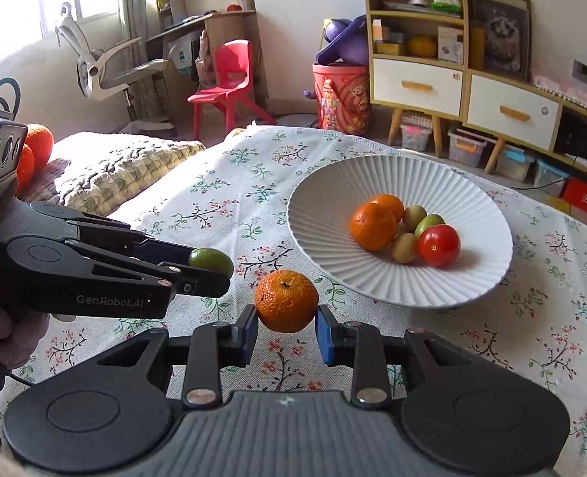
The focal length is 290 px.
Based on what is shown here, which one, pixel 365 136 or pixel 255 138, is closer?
pixel 255 138

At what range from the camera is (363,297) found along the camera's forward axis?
0.22 meters

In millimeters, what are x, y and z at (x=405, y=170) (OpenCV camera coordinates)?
(127, -77, 305)

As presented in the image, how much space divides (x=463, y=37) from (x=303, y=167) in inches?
35.98

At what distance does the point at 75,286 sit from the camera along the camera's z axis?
8.8 centimetres

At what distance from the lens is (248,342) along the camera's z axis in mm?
101

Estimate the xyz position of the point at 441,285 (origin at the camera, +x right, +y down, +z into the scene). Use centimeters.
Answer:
(11.0, 3.4, 19.4)

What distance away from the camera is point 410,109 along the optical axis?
40.79 inches

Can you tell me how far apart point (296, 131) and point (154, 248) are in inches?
13.14

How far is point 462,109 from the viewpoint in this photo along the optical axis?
2.826ft

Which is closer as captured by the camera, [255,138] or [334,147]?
[334,147]

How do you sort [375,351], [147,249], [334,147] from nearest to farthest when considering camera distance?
1. [375,351]
2. [147,249]
3. [334,147]

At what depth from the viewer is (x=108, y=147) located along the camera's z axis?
1.375 feet

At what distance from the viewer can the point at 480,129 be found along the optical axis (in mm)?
861

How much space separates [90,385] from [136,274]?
7.7cm

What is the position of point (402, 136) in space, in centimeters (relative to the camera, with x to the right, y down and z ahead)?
(47.5, -44.3, 114.5)

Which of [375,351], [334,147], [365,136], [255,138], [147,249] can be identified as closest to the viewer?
[375,351]

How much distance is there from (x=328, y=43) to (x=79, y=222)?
1.27 meters

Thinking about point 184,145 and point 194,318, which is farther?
point 184,145

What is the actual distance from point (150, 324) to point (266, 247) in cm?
12.8

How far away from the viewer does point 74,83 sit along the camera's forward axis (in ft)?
4.08

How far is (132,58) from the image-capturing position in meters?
1.51

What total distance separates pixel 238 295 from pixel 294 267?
0.178 ft
